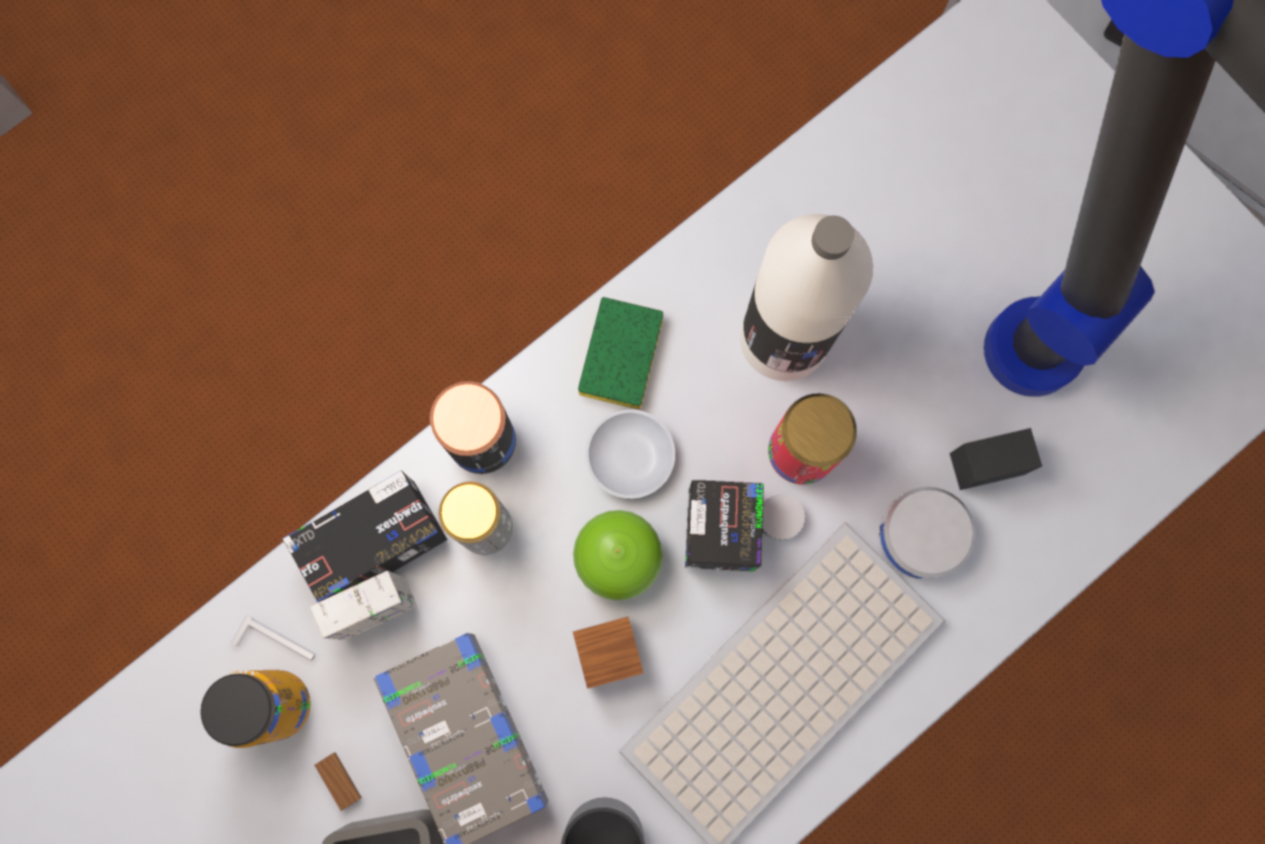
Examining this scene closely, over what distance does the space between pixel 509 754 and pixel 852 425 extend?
1.368ft

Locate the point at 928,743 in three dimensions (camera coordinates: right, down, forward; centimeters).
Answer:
(47.3, 51.4, 208.1)

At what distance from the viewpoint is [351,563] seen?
1158 mm

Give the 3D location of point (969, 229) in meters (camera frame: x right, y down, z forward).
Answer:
(0.336, -0.192, 1.298)

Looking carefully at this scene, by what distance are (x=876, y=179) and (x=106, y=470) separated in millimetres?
1438

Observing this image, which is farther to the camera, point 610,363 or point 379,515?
point 610,363

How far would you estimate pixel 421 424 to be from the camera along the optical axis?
2172mm

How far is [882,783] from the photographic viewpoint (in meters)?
2.069

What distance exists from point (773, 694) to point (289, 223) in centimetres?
139.4

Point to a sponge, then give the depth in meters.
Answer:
(621, 353), 1.248 meters

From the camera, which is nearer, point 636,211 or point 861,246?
point 861,246

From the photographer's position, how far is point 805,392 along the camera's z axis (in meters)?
1.266

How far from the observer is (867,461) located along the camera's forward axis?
1254 millimetres

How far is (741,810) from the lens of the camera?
1178 millimetres

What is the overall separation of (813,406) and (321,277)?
1.300 meters

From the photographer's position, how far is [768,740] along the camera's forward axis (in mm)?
1189

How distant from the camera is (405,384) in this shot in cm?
218.4

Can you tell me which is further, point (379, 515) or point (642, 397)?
point (642, 397)
